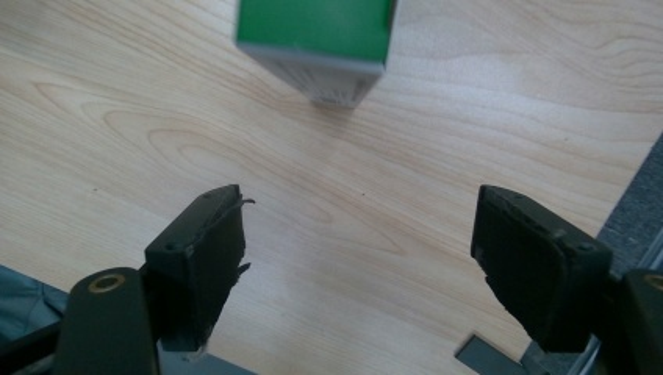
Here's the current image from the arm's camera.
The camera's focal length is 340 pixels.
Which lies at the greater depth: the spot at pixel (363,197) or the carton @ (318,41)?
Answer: The spot at pixel (363,197)
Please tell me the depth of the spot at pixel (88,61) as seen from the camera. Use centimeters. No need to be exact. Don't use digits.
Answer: Twenty centimetres
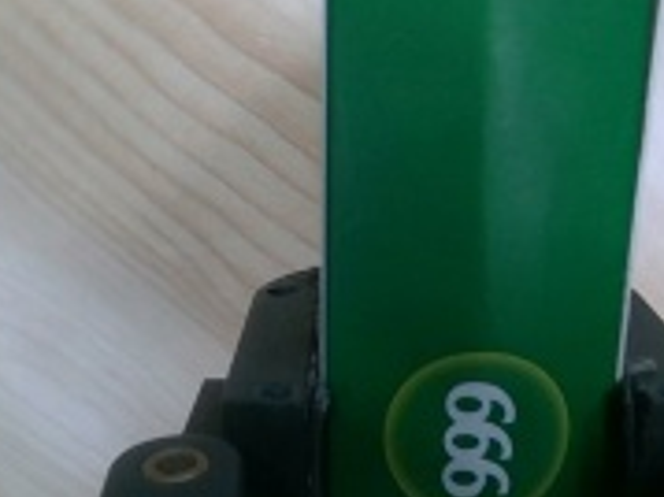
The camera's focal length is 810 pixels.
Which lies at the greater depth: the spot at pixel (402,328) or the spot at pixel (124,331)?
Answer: The spot at pixel (124,331)
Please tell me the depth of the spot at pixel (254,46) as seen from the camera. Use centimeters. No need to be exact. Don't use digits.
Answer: Twenty-one centimetres
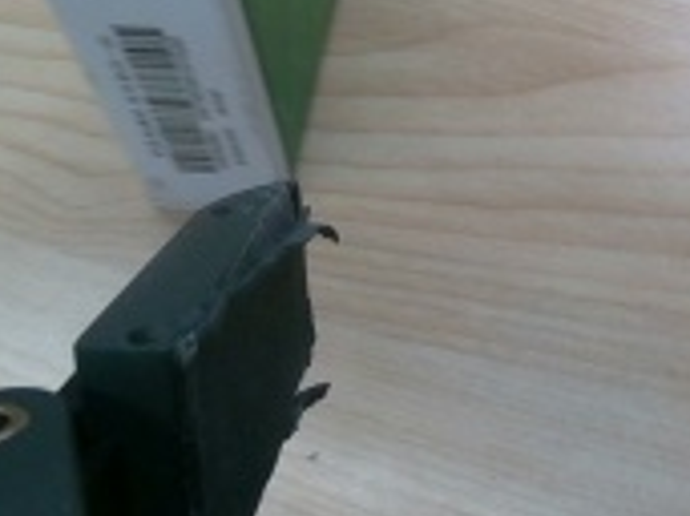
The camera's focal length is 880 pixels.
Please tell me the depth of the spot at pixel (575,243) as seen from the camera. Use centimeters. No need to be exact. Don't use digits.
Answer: Seventeen centimetres
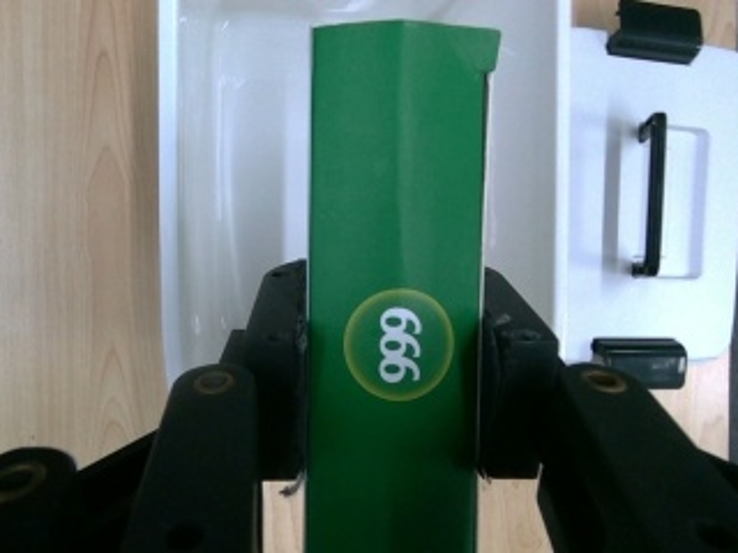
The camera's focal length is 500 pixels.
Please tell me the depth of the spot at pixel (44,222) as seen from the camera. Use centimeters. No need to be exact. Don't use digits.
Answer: Twenty-nine centimetres
